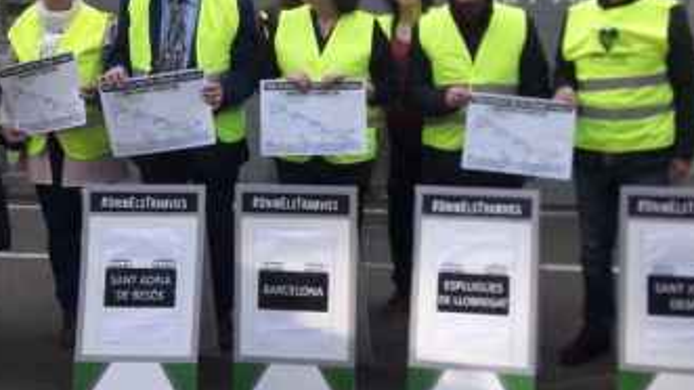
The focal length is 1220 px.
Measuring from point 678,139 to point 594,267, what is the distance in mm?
664

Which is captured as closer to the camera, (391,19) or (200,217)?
(200,217)

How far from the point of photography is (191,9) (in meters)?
5.18

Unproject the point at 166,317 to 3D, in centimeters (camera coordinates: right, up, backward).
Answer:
(-70, -47, -481)

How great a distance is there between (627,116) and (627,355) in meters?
0.98

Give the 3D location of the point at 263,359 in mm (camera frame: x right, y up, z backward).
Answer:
(-322, -634, -4787)

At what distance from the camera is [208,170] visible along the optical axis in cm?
525

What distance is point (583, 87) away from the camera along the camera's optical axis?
4.98m

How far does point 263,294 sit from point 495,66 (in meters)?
1.37

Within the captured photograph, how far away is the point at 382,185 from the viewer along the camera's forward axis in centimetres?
871

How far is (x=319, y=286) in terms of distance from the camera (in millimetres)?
4772

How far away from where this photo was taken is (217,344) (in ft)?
18.3

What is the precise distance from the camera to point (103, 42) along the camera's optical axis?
5.37 meters

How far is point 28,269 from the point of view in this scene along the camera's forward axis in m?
7.12

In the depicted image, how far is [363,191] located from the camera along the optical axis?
5660mm

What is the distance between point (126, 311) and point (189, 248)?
340mm

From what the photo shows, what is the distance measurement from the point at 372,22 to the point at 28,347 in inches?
84.7

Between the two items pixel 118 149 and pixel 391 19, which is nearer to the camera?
pixel 118 149

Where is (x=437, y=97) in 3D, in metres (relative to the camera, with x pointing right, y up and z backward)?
(0.38, 0.41, -5.15)

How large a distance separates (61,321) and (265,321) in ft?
5.49
